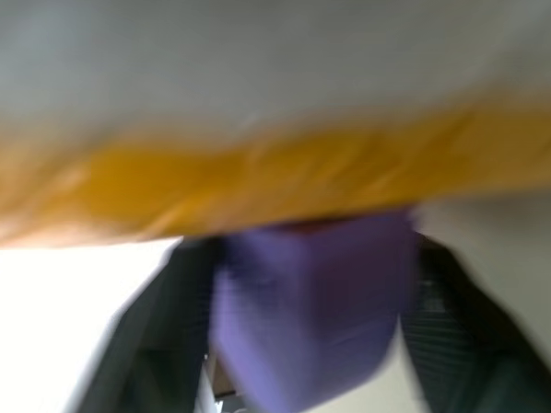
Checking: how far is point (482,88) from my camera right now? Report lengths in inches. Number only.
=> 3
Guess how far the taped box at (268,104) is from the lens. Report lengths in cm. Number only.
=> 6
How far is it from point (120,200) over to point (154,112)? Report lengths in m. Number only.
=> 0.02
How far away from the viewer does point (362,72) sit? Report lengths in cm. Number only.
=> 6
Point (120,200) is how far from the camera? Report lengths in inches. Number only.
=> 3
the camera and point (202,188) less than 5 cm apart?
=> nope
